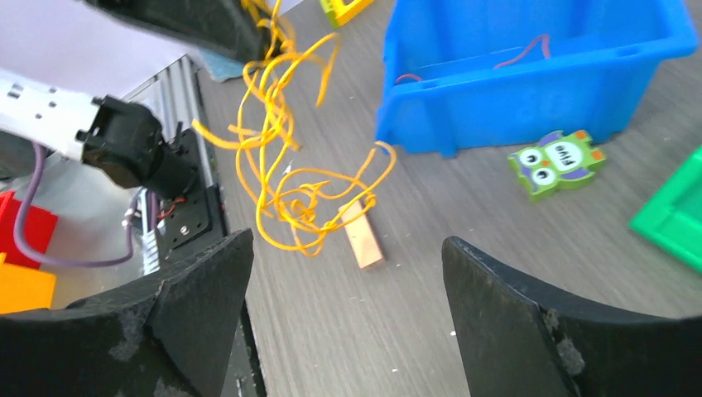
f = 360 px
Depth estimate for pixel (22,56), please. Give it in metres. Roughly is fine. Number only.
0.59
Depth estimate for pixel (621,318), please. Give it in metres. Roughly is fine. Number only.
0.06
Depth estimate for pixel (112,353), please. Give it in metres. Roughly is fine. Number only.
0.06
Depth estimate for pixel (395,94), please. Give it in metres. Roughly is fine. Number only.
0.30
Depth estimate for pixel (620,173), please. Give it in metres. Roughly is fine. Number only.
0.31
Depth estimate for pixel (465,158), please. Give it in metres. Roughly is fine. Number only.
0.38
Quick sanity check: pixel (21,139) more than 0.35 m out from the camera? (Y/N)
Y
